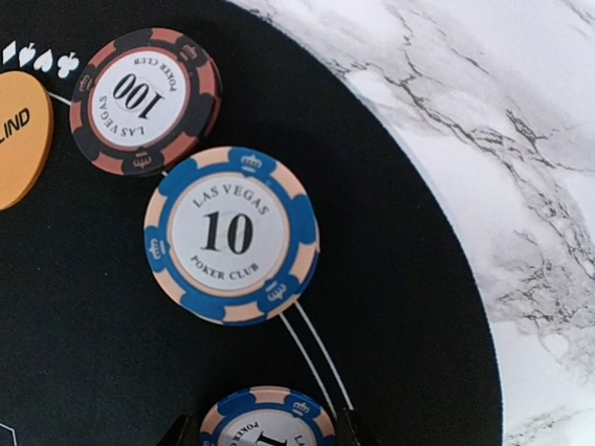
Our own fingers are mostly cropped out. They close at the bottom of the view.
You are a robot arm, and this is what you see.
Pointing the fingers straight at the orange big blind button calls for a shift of 8.6 centimeters to the left and 8.3 centimeters up.
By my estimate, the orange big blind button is 9.4 centimeters from the camera.
